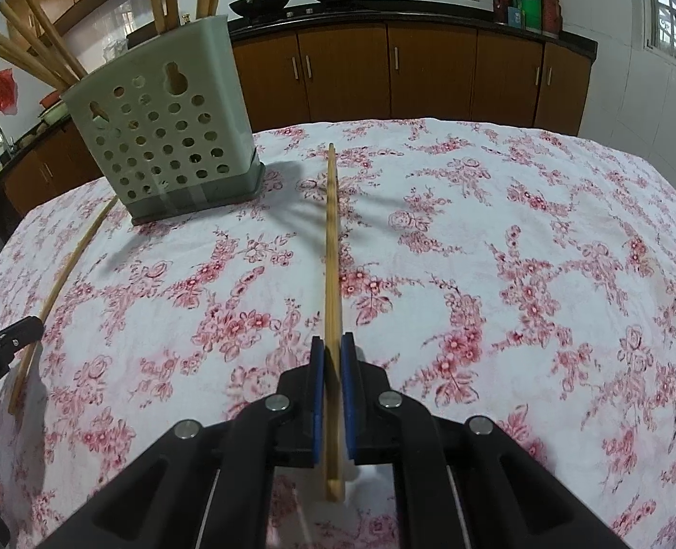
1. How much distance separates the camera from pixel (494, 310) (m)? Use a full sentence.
The distance between the lens and pixel (494, 310) is 0.134 m.
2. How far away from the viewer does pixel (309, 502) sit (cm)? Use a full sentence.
Looking through the camera, pixel (309, 502) is about 8.7 cm away.
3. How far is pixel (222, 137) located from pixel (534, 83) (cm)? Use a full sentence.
Measured point to point, pixel (222, 137) and pixel (534, 83) are 156.4 cm apart.
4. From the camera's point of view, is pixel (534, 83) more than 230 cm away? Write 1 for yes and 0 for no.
0
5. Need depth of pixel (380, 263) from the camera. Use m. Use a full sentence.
Looking through the camera, pixel (380, 263) is about 0.162 m away.
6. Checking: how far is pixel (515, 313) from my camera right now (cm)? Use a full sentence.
From where the picture was taken, pixel (515, 313) is about 13.1 cm away.
